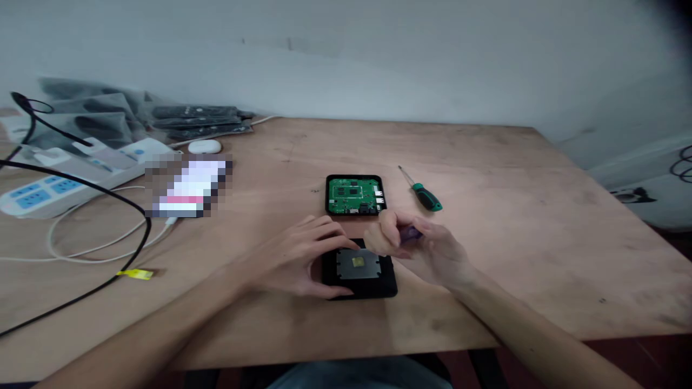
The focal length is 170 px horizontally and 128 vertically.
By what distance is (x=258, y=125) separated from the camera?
1.442 feet

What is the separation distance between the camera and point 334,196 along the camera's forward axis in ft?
1.059

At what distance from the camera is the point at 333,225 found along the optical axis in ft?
0.810

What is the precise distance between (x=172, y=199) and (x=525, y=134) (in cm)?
91.2

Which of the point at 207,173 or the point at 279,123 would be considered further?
the point at 279,123

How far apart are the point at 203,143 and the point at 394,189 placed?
0.425 meters

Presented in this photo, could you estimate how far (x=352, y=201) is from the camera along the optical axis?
1.043ft

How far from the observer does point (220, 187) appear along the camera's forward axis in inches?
14.08

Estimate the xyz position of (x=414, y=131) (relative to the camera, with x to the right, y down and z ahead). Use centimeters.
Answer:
(19.0, -23.0, 46.4)

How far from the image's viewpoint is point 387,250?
0.599 feet

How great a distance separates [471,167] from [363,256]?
378mm

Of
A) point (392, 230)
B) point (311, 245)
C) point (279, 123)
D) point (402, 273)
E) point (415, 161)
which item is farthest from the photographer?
point (279, 123)

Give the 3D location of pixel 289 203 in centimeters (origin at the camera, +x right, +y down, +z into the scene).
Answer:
(-10.3, 2.0, 31.5)

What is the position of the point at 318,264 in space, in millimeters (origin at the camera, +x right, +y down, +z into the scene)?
(-42, 141, 263)

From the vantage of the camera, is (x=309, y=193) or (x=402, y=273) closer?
(x=402, y=273)

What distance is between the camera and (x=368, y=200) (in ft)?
1.050

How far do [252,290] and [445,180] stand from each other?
42.1 centimetres

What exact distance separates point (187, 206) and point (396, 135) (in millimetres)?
505

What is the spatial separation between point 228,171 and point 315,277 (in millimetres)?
325

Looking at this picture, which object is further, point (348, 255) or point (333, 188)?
point (333, 188)

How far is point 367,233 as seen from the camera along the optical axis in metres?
0.213

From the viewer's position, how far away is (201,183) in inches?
12.93

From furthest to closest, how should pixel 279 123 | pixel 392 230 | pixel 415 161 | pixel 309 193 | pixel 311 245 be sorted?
pixel 279 123, pixel 415 161, pixel 309 193, pixel 311 245, pixel 392 230
